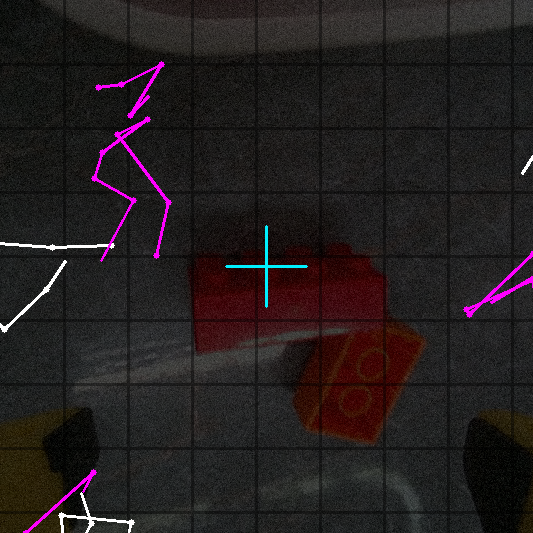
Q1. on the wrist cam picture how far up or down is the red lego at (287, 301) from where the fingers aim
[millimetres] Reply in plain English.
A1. Just 3 mm up.

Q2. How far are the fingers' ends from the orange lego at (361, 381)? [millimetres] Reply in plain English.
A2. The orange lego at (361, 381) is 81 mm away.

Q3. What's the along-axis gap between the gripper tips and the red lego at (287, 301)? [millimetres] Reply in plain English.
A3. 49 mm.

